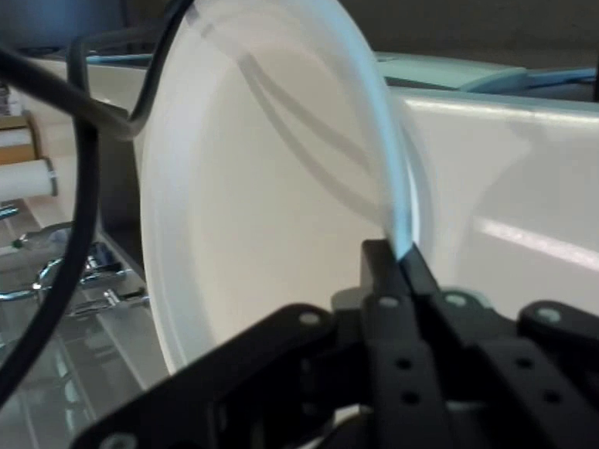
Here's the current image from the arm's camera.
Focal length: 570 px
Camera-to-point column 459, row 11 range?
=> 1.7 meters
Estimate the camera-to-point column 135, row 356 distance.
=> 1.2 meters
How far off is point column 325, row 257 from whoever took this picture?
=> 0.2 meters
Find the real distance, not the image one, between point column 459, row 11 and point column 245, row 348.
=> 1.8 meters
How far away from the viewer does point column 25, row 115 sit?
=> 2.6 meters
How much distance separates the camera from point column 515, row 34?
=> 1.6 meters
